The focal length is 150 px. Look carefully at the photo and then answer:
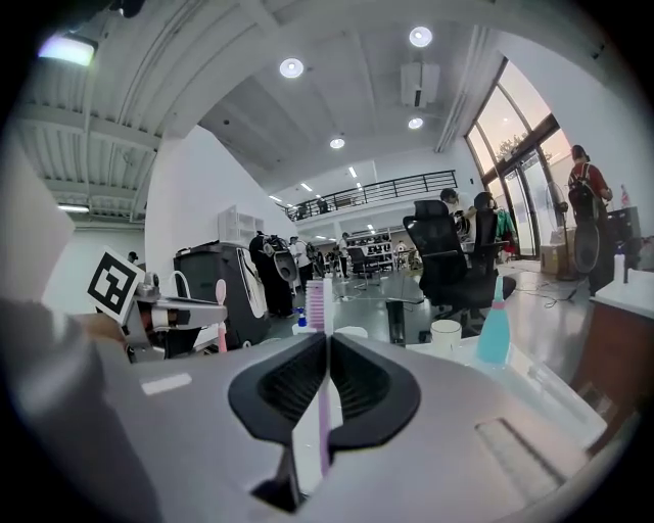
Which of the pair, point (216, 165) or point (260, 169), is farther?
point (260, 169)

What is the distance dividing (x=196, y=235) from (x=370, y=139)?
250.44 inches

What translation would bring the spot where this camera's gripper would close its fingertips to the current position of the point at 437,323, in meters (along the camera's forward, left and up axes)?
(0.229, -0.285, -0.117)

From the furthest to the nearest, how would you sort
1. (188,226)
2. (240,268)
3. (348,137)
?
1. (348,137)
2. (188,226)
3. (240,268)

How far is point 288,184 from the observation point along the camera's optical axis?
682.9 centimetres

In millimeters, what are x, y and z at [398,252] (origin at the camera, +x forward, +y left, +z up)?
(5795, -2658, 201)

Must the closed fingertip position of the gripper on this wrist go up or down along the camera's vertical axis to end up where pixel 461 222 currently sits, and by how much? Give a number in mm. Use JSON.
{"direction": "up", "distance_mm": 545}

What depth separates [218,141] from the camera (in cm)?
225.7

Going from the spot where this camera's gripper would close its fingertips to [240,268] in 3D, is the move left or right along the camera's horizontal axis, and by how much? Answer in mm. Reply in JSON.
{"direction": "left", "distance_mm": 856}

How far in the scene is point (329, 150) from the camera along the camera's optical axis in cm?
556.0

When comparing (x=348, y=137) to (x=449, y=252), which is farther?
(x=348, y=137)

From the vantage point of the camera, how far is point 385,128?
443.6 cm

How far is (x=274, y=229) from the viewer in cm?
376.3

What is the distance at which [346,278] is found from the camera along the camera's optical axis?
5.246m

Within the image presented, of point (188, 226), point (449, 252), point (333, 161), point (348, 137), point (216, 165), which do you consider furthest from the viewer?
point (333, 161)

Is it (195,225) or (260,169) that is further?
(260,169)

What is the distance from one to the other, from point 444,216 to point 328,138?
5.969 m

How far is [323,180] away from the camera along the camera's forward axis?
6840 millimetres

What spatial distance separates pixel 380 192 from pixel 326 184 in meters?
2.817

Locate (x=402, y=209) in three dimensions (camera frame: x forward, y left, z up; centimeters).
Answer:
(528.3, -264.8, 178.4)

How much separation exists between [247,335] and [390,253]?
570.4 centimetres

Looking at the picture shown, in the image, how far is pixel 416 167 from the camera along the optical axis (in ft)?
16.457

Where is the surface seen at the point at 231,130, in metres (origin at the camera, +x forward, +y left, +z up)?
(4.021, 3.581, 4.615)

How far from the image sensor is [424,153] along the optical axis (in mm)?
4796

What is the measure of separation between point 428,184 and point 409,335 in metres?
5.847

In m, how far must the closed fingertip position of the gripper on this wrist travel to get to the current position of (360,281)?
4.363

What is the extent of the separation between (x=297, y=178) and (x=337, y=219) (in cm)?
283.9
